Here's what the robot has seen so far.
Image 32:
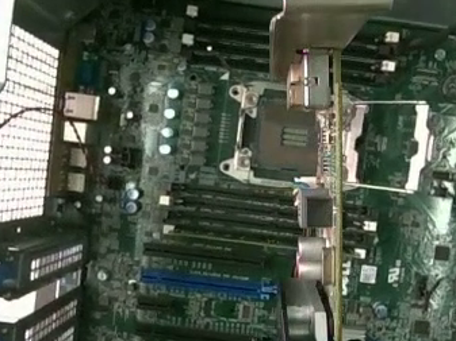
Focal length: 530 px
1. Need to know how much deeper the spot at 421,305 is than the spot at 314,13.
It's 264 mm deeper.
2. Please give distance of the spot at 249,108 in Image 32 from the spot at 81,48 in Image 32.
I'd say 129 mm.
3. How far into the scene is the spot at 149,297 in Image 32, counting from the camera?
401 mm, roughly.
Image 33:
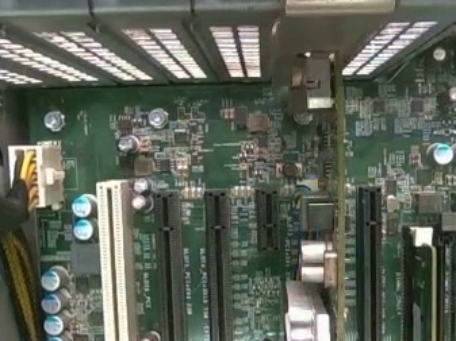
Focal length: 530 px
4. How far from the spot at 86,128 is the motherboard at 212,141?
Around 52 mm, point to point.
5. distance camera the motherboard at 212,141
It's 220 mm away.
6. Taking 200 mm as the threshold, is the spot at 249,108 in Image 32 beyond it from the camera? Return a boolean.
true
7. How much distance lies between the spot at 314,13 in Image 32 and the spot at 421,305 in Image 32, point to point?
roughly 324 mm
